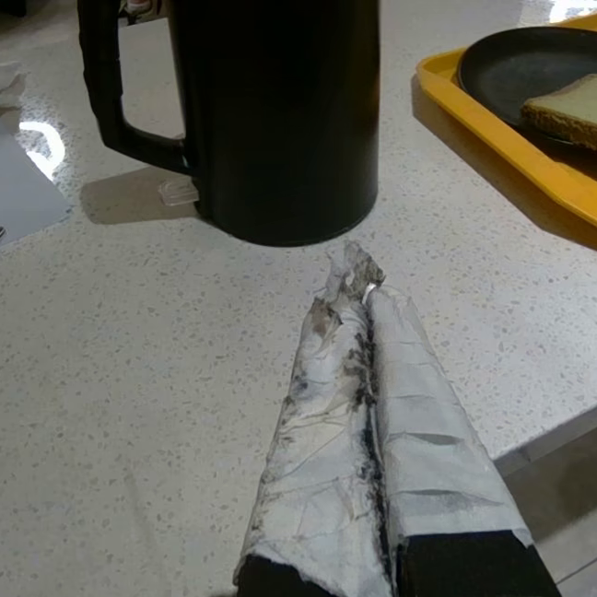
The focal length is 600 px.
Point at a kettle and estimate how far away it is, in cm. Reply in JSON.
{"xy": [276, 121], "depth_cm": 35.5}
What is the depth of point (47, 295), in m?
0.40
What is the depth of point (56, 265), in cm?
42.0
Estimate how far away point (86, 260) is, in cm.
42.3
